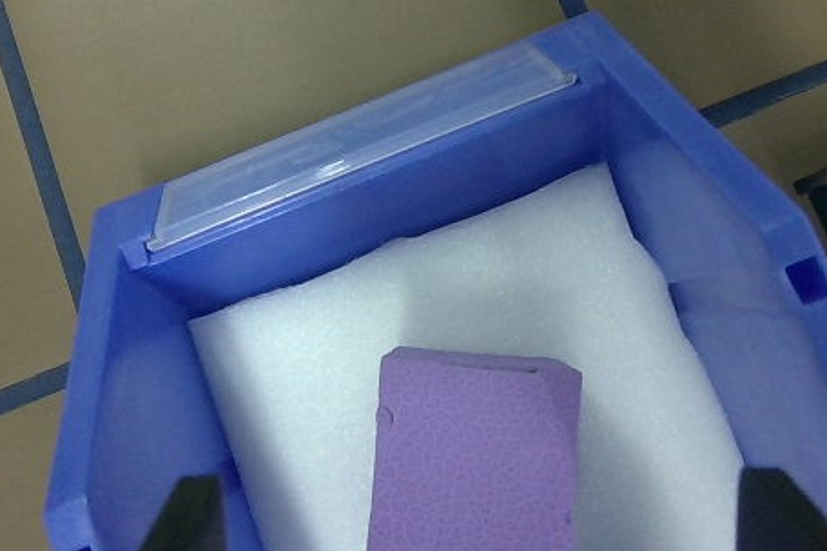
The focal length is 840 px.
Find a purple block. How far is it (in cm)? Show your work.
Position in the image: (474, 484)
Opposite edges: (375, 457), (578, 472)
Size in pixels = √((578 − 375)² + (472 − 457)²) = 204 px
Actual size ≈ 5.7 cm
Depth = focal length × actual size ÷ size in pixels = 840 × 5.7 ÷ 204 = 23.5 cm
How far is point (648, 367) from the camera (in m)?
0.287
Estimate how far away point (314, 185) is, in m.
0.266
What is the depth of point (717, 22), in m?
0.332
